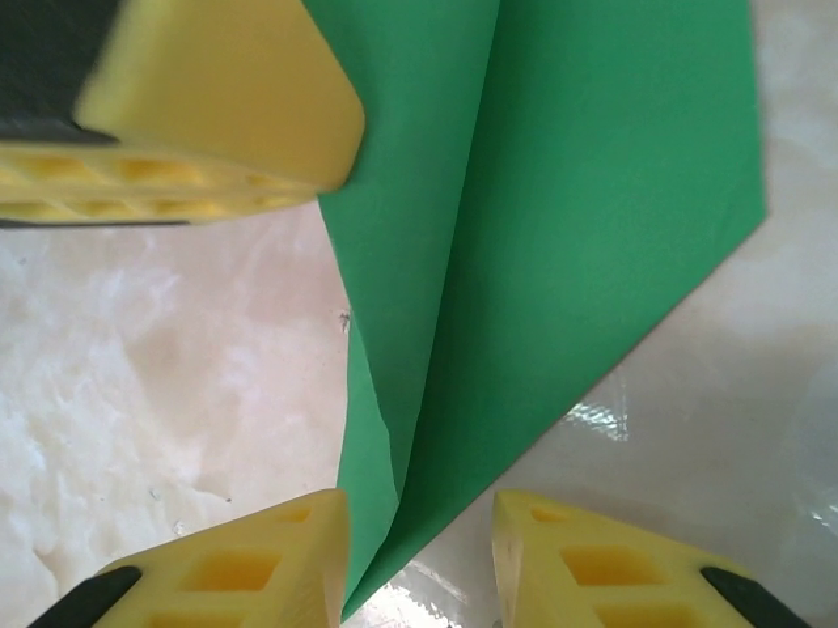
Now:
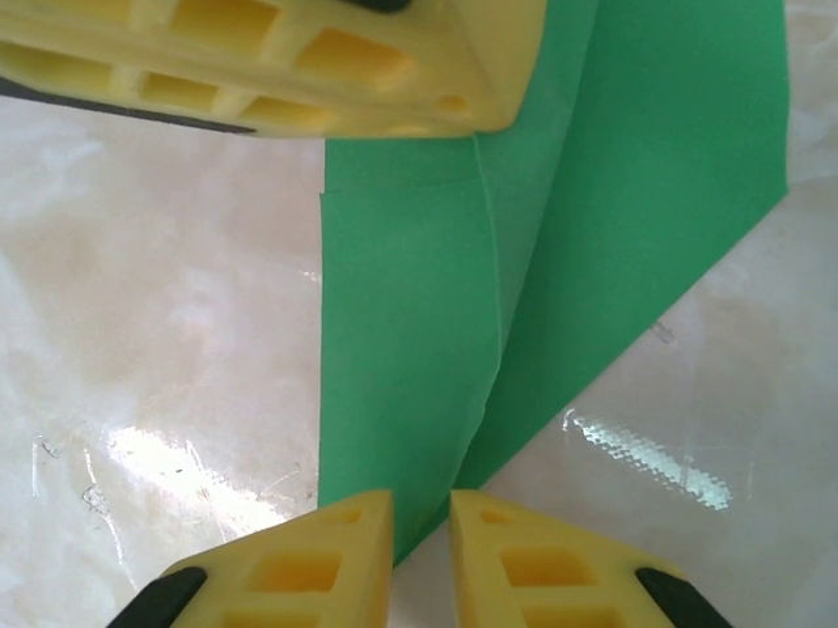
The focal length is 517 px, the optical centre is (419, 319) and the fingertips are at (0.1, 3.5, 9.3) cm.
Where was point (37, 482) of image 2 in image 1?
[148, 521]
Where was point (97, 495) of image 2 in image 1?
[181, 526]
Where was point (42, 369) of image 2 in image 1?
[150, 438]
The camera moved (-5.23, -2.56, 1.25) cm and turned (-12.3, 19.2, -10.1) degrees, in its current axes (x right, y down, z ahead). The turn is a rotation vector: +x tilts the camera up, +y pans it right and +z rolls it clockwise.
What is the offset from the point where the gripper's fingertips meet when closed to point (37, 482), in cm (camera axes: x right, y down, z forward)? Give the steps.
In image 1: (148, 521)
Lens distortion: small
Without the rotation = (148, 521) rotated by (12.3, -19.2, 10.1) degrees = (-137, 362)
Disparity in x = -137 - 37 = -174 px
Pixels from centre = -137 - 419 = -556 px
Depth = (focal length × move right - pixels from centre × move ahead) / disparity = (517 × (-5.23) - (-556) × 1.25) / (-174) = (-2703.91 - (-695)) / (-174) = -2008.91 / (-174) = 11.5 cm
Right of the camera = (x - centre x) × depth / focal length = (37 - 419) × 11.5 / 517 = -8.5 cm
Down from the camera = (y - centre y) × depth / focal length = (482 - 319) × 11.5 / 517 = 3.6 cm
From the fingertips = (right, down, depth) - fingertips = (-8.5, 3.6, 11.5) - (0.1, 3.5, 9.3) = (-8.6, 0.1, 2.2) cm
Between the fingers? no
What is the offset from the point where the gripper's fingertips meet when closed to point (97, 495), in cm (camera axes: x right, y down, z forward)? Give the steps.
In image 1: (181, 526)
Lens distortion: small
Without the rotation = (181, 526) rotated by (12.3, -19.2, 10.1) degrees = (-86, 372)
Disparity in x = -86 - 97 = -183 px
Pixels from centre = -86 - 419 = -505 px
Depth = (focal length × move right - pixels from centre × move ahead) / disparity = (517 × (-5.23) - (-505) × 1.25) / (-183) = (-2703.91 - (-631.25)) / (-183) = -2072.66 / (-183) = 11.3 cm
Right of the camera = (x - centre x) × depth / focal length = (97 - 419) × 11.3 / 517 = -7.0 cm
Down from the camera = (y - centre y) × depth / focal length = (495 - 319) × 11.3 / 517 = 3.8 cm
From the fingertips = (right, down, depth) - fingertips = (-7.0, 3.8, 11.3) - (0.1, 3.5, 9.3) = (-7.1, 0.3, 2.0) cm
Between the fingers? no
